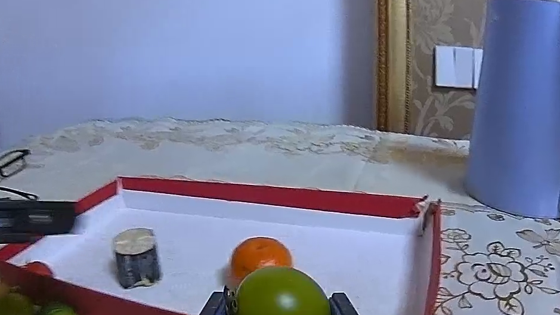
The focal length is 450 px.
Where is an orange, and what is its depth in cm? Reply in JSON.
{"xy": [258, 252], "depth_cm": 30.2}
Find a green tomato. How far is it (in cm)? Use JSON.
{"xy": [281, 309], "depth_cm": 12.5}
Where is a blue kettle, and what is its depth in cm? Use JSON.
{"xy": [537, 145], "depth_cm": 38.6}
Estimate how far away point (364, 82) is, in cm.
104.2
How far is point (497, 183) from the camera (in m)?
0.426
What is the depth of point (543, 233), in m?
0.371
